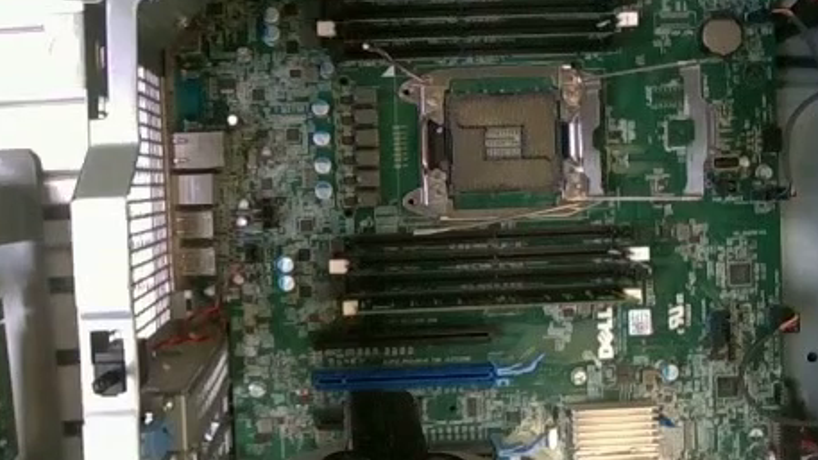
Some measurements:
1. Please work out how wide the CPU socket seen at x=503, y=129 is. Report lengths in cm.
8.5 centimetres
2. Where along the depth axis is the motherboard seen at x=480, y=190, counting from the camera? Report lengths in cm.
35.3 centimetres
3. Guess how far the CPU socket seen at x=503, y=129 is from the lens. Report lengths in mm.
354 millimetres
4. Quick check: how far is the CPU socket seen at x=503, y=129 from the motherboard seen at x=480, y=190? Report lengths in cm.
3.3 centimetres
